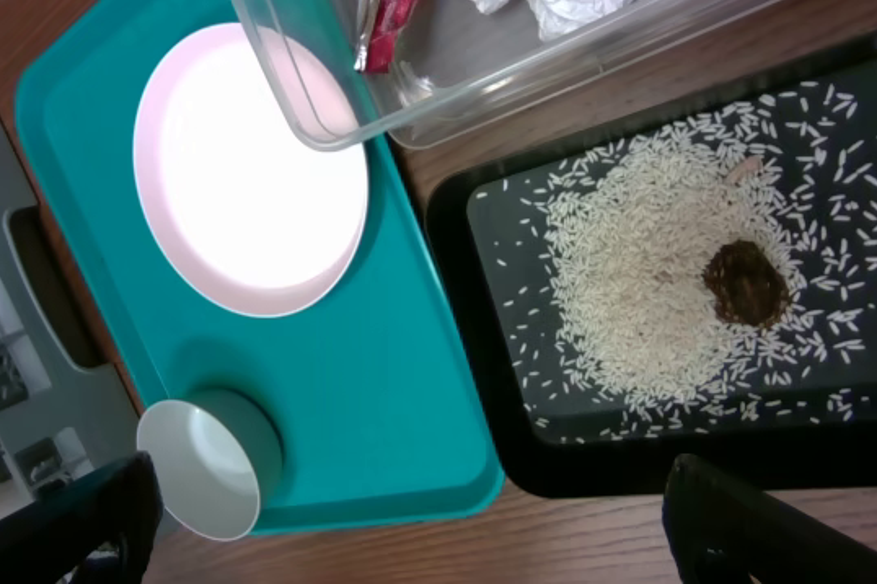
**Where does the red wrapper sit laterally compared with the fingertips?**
Left: 1.7cm

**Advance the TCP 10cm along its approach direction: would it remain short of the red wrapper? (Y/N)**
Y

